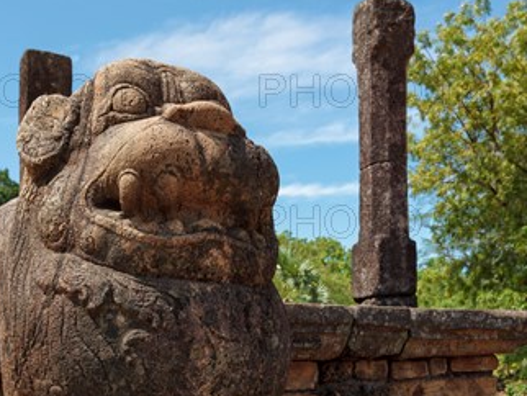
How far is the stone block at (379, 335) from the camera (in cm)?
413.7
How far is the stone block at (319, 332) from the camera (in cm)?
395.4
